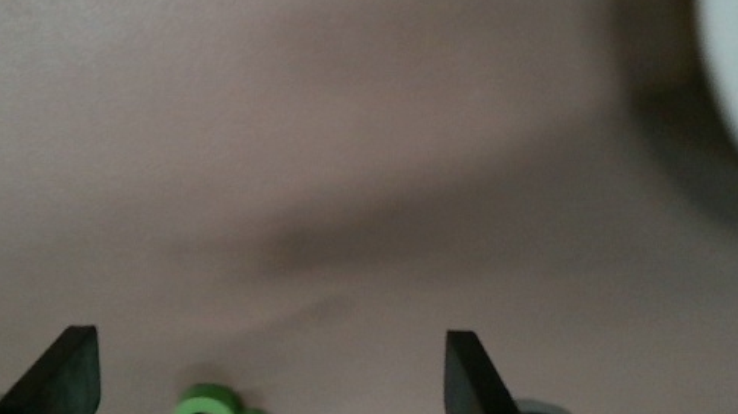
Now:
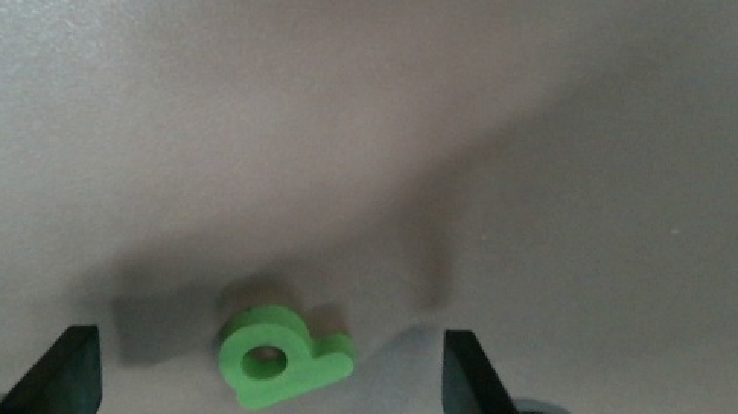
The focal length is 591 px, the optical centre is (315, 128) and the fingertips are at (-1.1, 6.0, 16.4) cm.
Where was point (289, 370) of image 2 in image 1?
out of view
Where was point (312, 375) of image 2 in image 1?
out of view
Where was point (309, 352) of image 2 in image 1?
out of view
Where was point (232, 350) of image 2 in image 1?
[181, 412]
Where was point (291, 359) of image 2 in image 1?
out of view
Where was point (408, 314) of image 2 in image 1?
[301, 403]
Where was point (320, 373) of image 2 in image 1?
out of view
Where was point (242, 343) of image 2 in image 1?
[189, 408]
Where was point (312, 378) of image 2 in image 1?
out of view
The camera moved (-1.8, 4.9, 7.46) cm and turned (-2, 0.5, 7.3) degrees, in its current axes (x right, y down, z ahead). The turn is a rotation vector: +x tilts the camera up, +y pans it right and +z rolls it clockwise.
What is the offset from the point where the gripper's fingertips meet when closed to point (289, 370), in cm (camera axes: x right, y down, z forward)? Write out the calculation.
In image 1: out of view, so can't triangulate
Depth by eye ≈ 15.1 cm
Right of the camera = (x - centre x) × depth / focal length = (289 - 315) × 15.1 / 591 = -0.7 cm
Down from the camera = (y - centre y) × depth / focal length = (370 - 128) × 15.1 / 591 = 6.2 cm
Offset = (right, down, depth) - fingertips = (-0.7, 6.2, 15.1) - (-1.1, 6.0, 16.4) = (0.4, 0.2, -1.3) cm
Would the fingertips close on that exact spot? yes
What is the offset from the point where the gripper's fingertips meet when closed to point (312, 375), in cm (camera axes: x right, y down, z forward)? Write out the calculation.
In image 1: out of view, so can't triangulate
Depth by eye ≈ 15.1 cm
Right of the camera = (x - centre x) × depth / focal length = (312 - 315) × 15.1 / 591 = -0.1 cm
Down from the camera = (y - centre y) × depth / focal length = (375 - 128) × 15.1 / 591 = 6.3 cm
Offset = (right, down, depth) - fingertips = (-0.1, 6.3, 15.1) - (-1.1, 6.0, 16.4) = (1.0, 0.3, -1.3) cm
Would the fingertips close on that exact spot? yes
